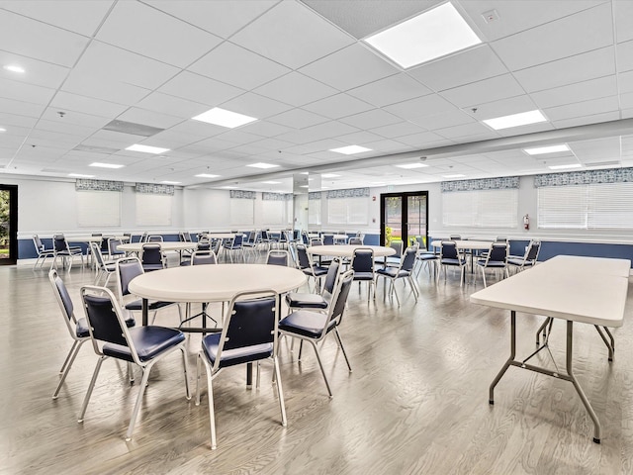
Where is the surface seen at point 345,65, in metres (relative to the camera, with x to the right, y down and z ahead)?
(0.25, -1.48, 2.92)

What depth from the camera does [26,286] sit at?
6328 mm

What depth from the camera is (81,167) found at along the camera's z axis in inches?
330

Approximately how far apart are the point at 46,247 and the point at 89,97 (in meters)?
8.66

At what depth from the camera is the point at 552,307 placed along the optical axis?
1792mm

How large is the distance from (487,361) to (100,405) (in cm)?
297

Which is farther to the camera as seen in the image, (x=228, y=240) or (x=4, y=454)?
(x=228, y=240)

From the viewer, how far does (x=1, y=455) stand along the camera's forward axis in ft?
5.62

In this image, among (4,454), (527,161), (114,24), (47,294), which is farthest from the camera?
(527,161)

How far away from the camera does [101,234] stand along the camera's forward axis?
10430 millimetres

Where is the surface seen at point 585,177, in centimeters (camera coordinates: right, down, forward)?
(676, -151, 853)

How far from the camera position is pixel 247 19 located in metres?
2.23

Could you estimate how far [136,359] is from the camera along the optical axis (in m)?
1.85

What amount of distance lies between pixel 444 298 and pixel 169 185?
10824 mm

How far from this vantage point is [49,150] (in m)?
6.41

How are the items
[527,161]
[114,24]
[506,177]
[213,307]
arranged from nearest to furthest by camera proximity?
[114,24], [213,307], [527,161], [506,177]

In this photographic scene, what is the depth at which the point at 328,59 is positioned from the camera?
9.21ft

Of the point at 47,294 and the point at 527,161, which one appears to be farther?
the point at 527,161

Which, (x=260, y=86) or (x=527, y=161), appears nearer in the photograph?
(x=260, y=86)

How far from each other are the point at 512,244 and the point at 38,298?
36.0 feet

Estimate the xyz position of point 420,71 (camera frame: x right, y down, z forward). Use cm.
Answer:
(94, -149, 304)

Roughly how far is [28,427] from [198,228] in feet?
39.2

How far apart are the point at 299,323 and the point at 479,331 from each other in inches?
94.2
